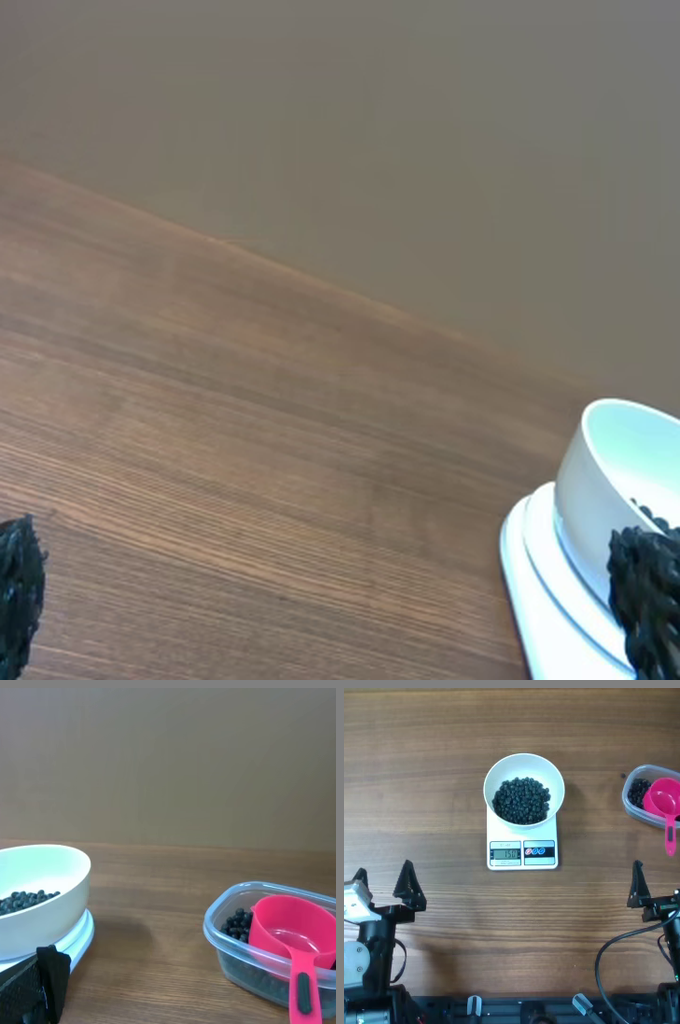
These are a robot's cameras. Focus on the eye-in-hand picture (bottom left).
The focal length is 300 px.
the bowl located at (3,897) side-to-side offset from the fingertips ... left 259 millimetres
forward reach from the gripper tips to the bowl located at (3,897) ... 249 millimetres
